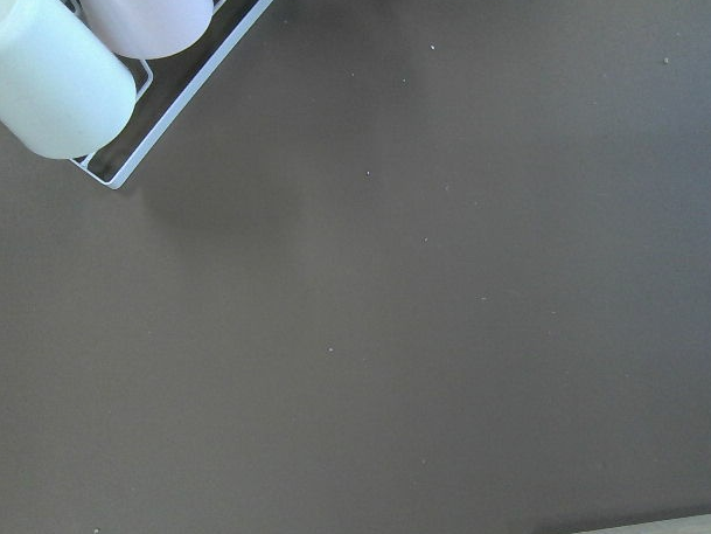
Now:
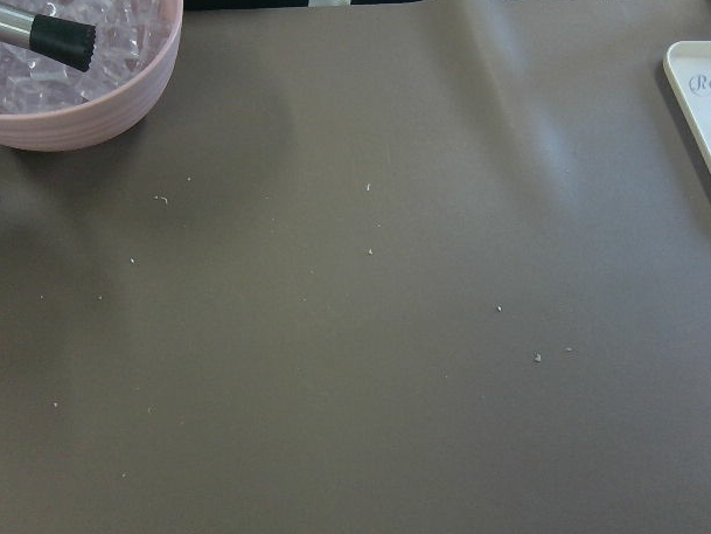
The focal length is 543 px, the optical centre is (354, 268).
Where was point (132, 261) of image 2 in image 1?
[432, 47]
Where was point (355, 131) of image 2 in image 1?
out of view
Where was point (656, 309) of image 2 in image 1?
out of view
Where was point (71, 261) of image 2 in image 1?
[376, 42]
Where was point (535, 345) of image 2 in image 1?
out of view
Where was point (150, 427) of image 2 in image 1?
[446, 203]
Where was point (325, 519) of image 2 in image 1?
[597, 306]
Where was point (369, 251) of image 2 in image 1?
[665, 60]
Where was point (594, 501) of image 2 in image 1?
out of view
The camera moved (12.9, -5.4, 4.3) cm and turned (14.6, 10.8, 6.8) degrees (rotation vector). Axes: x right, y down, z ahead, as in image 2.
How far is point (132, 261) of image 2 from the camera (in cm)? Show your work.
Same point in image 1: (432, 47)
Lens distortion: small
With the camera's turn undone = (432, 47) rotated by (-14.6, -10.8, -6.8) degrees = (310, 196)
Shift in x = 310 - 132 = 178 px
Pixels from centre = 310 - 354 = -44 px
Depth = (focal length · move right - pixels from centre · move ahead) / shift = (543 · 12.9 - (-44) · 4.3) / 178 = (7004.7 - (-189.2)) / 178 = 7193.9 / 178 = 40.4 cm
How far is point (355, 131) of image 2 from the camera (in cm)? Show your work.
Same point in image 1: out of view, so can't triangulate
Depth by eye ≈ 48.1 cm
